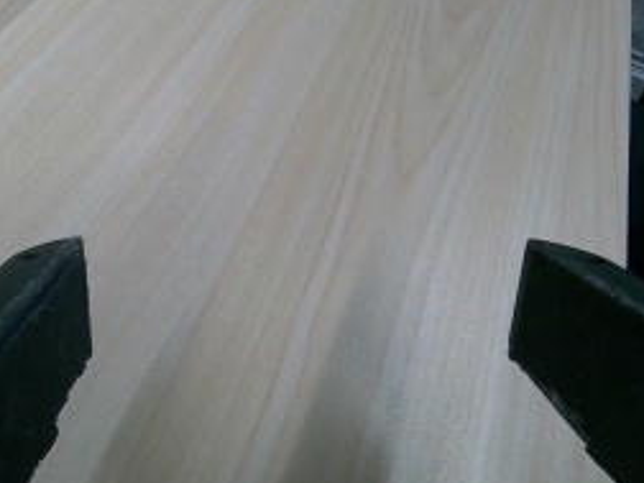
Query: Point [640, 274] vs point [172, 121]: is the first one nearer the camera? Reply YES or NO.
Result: NO.
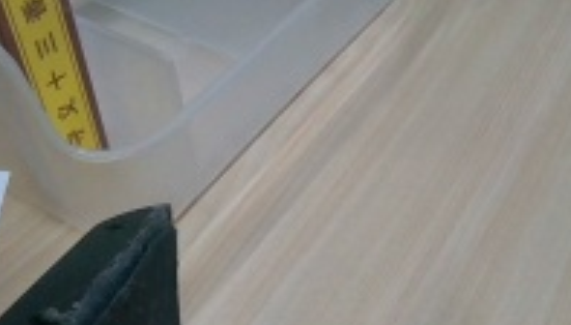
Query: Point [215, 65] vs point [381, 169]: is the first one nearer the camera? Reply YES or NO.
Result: NO.
